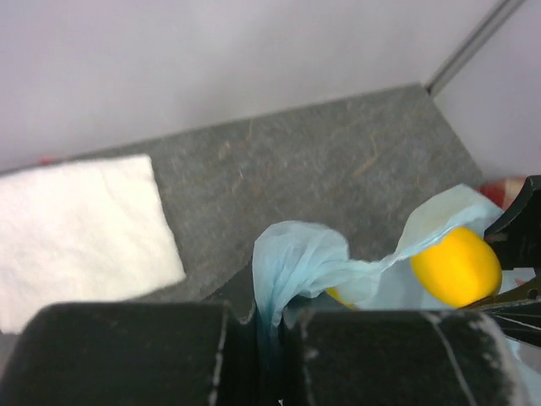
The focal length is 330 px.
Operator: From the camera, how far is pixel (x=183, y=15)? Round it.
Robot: Around 38 centimeters
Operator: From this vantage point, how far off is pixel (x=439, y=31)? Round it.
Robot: Around 61 centimeters
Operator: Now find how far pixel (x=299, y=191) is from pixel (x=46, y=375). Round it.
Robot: Around 53 centimeters
